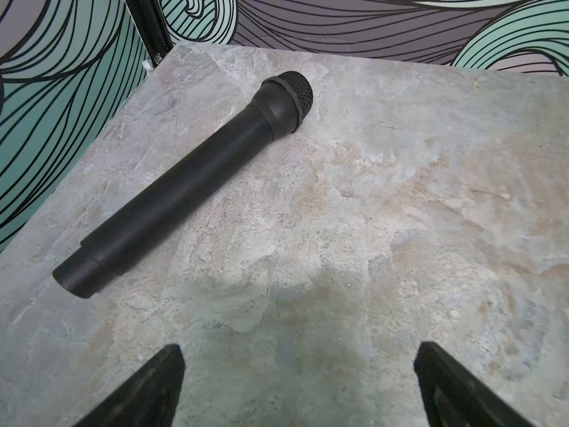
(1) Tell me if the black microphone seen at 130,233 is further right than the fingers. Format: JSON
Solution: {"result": false}
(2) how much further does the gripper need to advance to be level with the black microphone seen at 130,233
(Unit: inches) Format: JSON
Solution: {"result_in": 2.9}
